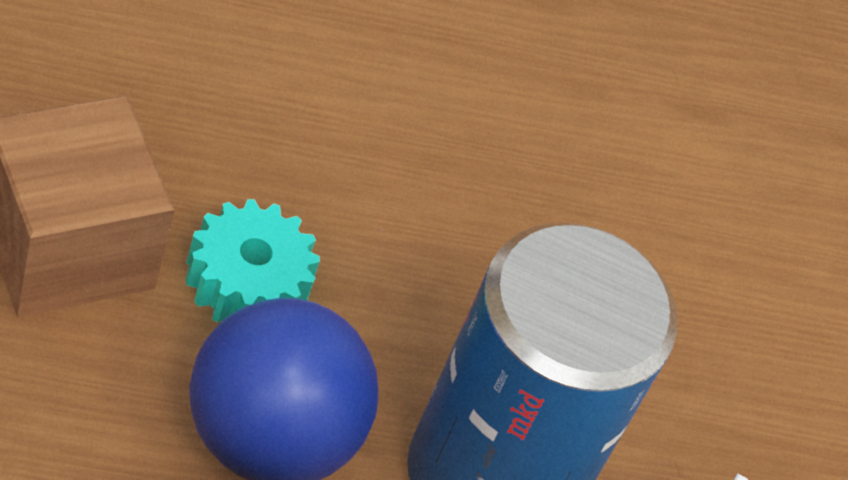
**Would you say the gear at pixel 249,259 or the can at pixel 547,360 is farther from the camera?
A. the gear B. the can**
A. the gear

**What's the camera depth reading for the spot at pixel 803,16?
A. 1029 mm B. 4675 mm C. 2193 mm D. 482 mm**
A. 1029 mm

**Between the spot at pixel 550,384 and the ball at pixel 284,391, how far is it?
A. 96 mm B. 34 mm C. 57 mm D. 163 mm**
A. 96 mm

